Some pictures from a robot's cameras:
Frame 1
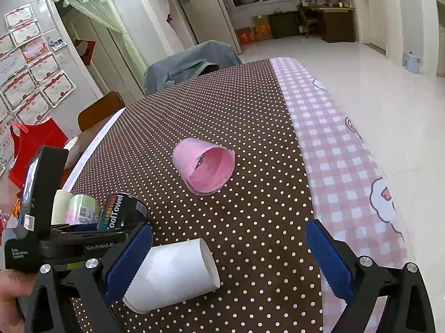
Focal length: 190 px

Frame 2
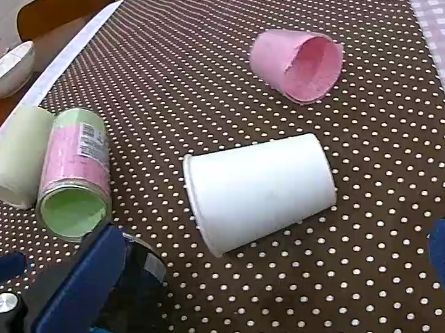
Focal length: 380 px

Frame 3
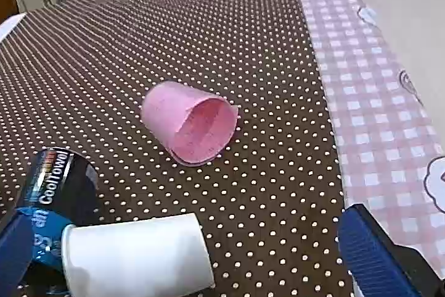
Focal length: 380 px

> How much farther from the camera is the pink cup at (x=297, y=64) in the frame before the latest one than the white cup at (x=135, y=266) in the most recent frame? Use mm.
125 mm
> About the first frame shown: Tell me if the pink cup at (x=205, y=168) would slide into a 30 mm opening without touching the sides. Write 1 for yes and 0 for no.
0
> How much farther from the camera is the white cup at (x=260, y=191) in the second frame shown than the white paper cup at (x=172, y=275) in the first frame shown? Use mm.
90 mm
